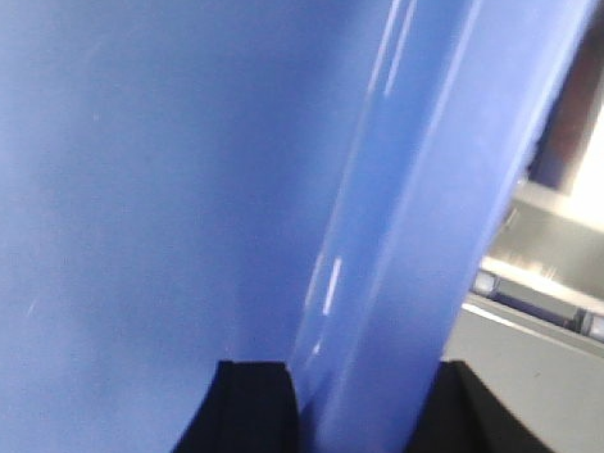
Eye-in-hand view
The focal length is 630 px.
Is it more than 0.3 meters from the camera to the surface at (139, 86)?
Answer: No
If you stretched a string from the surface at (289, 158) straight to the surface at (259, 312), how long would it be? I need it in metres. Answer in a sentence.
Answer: The distance separating the surface at (289, 158) and the surface at (259, 312) is roughly 0.038 meters.
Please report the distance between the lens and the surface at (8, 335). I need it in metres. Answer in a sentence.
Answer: From the lens, the surface at (8, 335) is about 0.158 meters away.
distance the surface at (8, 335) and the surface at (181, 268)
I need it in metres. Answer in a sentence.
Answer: Between the surface at (8, 335) and the surface at (181, 268), the distance is 0.045 meters.
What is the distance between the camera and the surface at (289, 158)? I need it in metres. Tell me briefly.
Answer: The surface at (289, 158) is at a depth of 0.147 meters.
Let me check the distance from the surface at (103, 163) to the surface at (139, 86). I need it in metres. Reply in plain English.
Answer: Straight-line distance, the surface at (103, 163) to the surface at (139, 86): 0.020 meters.
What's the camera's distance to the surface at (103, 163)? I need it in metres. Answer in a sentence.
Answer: The picture puts the surface at (103, 163) at a depth of 0.149 meters.
